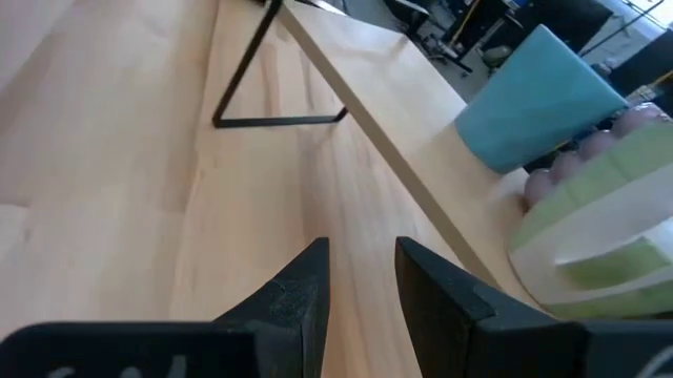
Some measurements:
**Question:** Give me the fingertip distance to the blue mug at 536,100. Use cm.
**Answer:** My estimate: 22 cm.

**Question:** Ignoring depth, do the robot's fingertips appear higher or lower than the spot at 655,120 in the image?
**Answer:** In the image, the robot's fingertips appear lower than the spot at 655,120.

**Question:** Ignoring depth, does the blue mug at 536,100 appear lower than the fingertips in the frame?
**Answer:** No.

